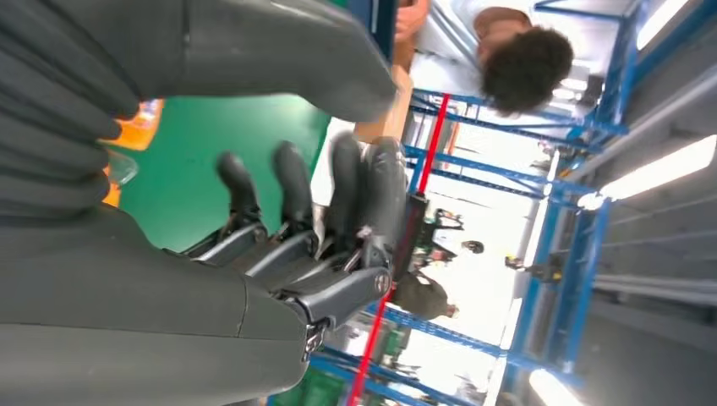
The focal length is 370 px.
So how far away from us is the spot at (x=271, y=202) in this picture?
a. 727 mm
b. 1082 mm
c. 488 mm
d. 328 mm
a.
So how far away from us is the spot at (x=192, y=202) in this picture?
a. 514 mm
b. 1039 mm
a.
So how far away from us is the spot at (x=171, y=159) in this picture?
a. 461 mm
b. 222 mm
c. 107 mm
a.
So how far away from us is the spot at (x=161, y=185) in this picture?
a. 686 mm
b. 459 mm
b.
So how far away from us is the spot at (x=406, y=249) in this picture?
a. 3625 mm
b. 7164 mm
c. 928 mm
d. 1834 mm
d.
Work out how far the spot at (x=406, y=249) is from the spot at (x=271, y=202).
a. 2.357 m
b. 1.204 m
b.
